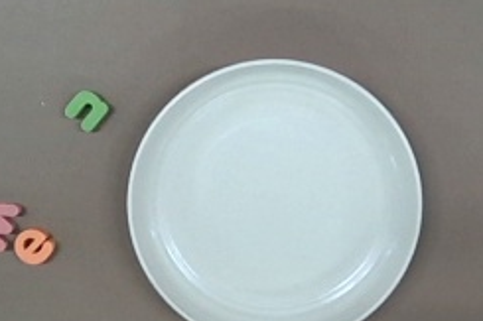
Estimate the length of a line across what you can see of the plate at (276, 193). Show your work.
True size ≈ 19.8 cm
Edge pixels: (129, 203), (420, 203)
Size in the image = 420 - 129 = 291 px
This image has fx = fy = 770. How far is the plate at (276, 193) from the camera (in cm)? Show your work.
Depth = focal length × true size / size in the image = 770 × 19.8 / 291 = 52.4 cm
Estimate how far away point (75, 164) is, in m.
0.534
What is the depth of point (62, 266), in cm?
54.5
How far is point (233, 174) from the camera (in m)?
0.529
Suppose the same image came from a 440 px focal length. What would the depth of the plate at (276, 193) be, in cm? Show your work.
Depth = focal length × true size / size in the image = 440 × 19.8 / 291 = 29.9 cm
